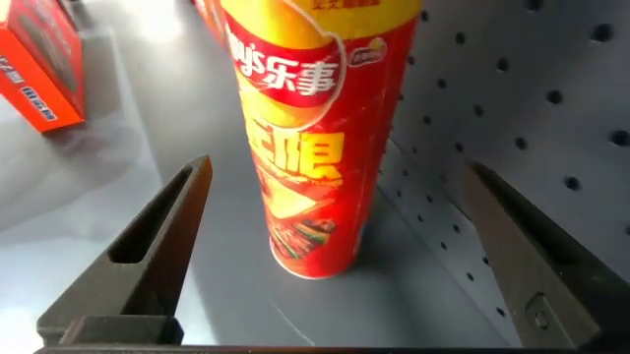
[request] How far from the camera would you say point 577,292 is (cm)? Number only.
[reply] 6.8
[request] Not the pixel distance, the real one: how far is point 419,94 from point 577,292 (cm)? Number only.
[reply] 14.0
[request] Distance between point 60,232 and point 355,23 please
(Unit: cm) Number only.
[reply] 27.8
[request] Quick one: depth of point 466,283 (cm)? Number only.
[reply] 22.4
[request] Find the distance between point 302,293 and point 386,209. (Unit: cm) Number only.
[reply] 9.8
